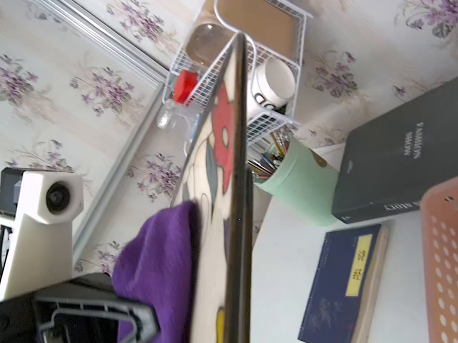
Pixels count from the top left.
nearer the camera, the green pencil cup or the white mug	The white mug.
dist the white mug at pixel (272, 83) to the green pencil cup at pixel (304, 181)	0.181 metres.
